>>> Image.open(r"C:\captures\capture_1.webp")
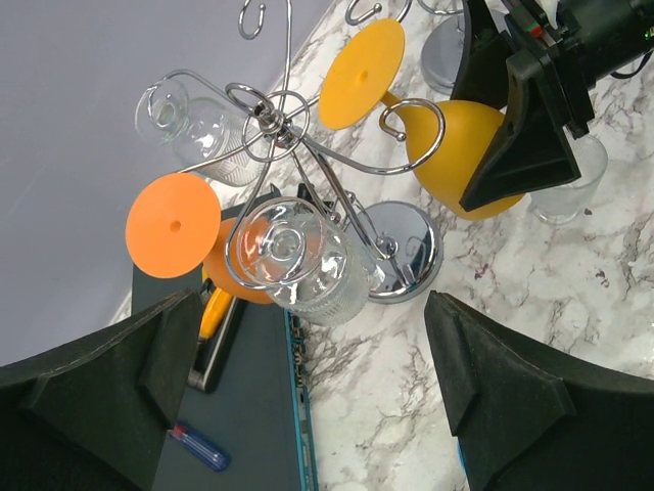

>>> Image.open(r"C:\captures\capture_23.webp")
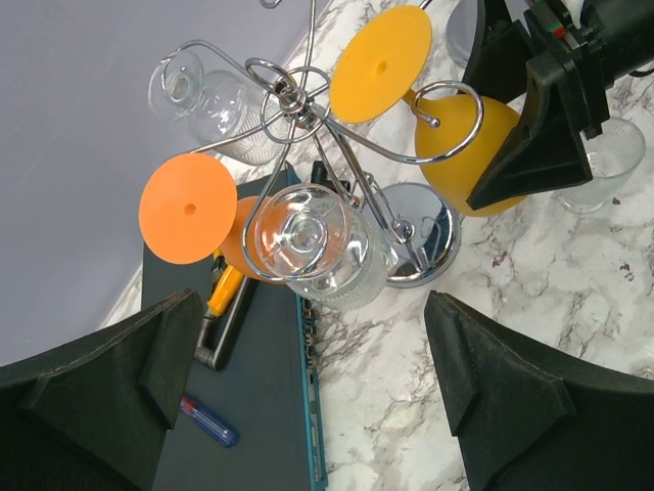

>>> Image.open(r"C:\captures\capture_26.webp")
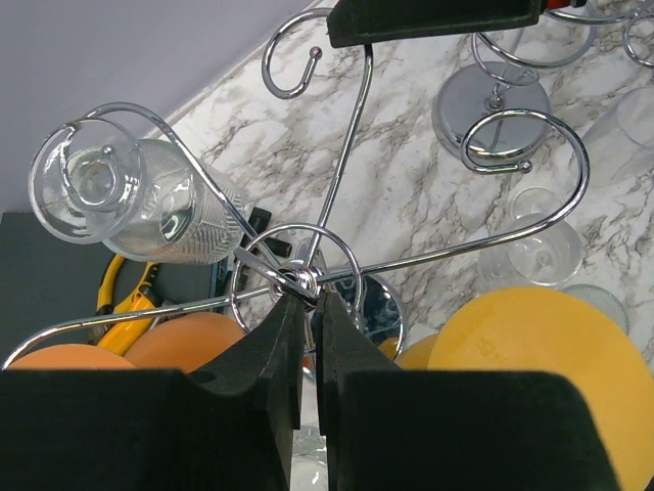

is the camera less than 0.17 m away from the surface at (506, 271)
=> no
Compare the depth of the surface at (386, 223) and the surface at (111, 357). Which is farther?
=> the surface at (386, 223)
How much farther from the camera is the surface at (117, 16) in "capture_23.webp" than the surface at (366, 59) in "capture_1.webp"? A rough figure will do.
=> 0.26 m
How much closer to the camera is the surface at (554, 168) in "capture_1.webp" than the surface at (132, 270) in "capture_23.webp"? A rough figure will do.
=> 0.48 m
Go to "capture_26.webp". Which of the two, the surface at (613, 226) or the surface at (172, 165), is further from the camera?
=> the surface at (613, 226)
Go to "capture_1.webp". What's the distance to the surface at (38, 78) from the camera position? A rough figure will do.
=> about 0.50 m
